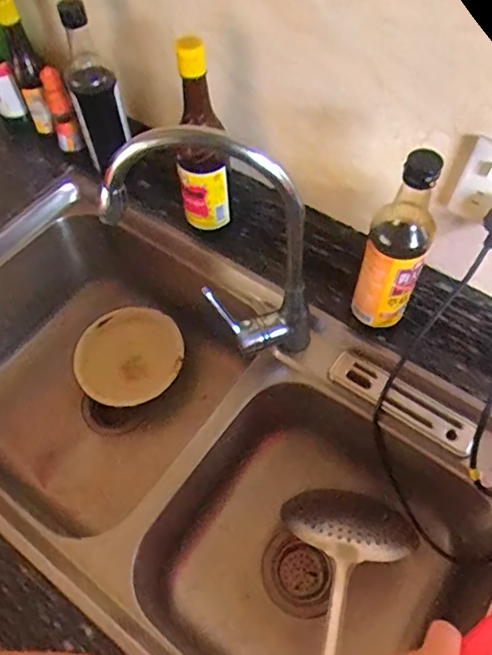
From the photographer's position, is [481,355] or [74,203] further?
[74,203]

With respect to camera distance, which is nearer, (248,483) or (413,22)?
(413,22)

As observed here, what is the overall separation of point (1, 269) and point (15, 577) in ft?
1.450

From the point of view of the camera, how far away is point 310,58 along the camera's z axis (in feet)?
1.660

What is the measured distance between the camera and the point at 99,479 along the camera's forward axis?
0.784 metres

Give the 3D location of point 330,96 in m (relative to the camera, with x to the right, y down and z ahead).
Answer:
(0.085, -0.233, 0.526)

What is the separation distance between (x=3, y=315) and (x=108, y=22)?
468mm

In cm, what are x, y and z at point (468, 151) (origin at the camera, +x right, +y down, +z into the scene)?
(20.4, -16.2, 47.8)

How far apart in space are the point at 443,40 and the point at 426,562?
588 mm

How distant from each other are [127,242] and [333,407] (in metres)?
0.444

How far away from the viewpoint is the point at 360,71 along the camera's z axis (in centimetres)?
48.3

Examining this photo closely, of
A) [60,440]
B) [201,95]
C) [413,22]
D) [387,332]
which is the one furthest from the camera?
[60,440]

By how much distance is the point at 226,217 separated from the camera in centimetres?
70.6

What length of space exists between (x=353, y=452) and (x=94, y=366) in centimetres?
42.7

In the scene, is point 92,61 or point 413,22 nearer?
point 413,22

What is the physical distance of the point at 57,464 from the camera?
784 mm

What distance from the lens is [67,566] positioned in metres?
0.548

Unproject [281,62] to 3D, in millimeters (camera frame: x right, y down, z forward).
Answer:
(37, -275, 541)

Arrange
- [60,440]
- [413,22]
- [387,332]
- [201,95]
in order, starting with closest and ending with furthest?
[413,22]
[201,95]
[387,332]
[60,440]

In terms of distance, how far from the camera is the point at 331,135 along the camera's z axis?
22.49 inches

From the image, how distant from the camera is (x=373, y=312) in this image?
0.591 meters

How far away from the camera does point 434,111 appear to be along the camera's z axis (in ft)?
1.557

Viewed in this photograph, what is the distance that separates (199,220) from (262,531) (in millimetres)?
424
